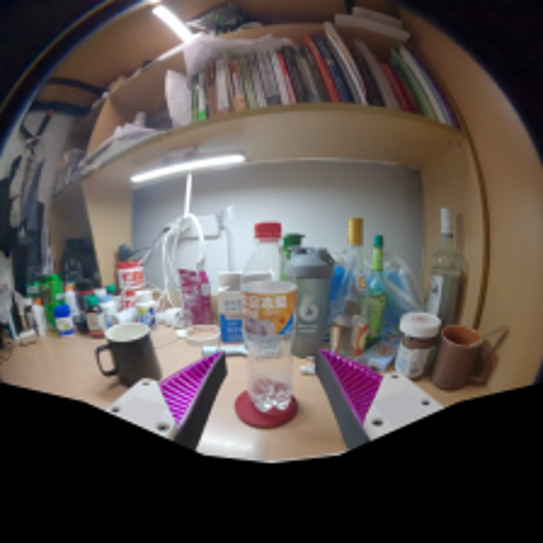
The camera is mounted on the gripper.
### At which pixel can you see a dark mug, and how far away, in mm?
[129, 355], 255 mm

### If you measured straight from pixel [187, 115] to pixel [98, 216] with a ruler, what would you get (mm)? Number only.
447

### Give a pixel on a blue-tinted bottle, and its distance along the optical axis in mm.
[357, 287], 372 mm

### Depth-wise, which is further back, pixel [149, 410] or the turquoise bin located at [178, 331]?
no turquoise bin in this image

